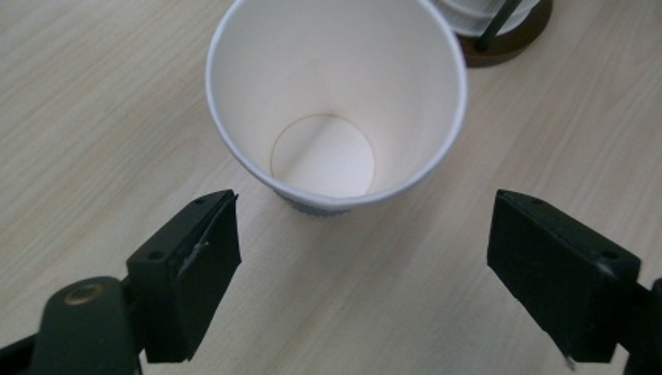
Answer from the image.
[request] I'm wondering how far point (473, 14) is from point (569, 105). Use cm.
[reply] 8.6 centimeters
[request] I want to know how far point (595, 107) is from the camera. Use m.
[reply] 0.212 meters
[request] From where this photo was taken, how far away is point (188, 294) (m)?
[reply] 0.069 meters
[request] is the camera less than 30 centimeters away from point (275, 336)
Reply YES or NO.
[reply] YES
